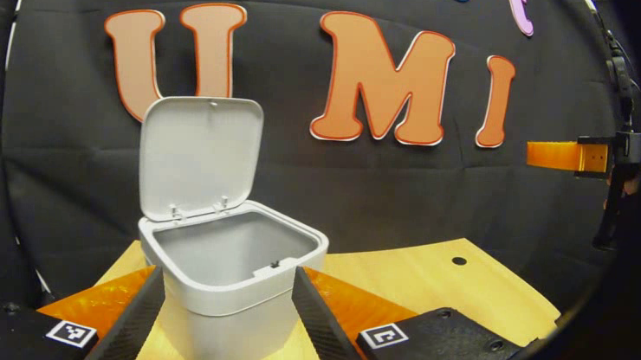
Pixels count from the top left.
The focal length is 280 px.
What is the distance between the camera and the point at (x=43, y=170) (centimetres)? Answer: approx. 43.1 cm
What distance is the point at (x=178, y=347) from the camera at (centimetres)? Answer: approx. 37.9 cm
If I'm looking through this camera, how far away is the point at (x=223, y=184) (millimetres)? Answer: approx. 446 mm
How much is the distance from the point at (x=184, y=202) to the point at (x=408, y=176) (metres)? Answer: approx. 0.562 m
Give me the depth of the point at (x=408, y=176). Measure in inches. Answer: approx. 28.7 in
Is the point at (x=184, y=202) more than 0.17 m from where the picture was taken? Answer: yes
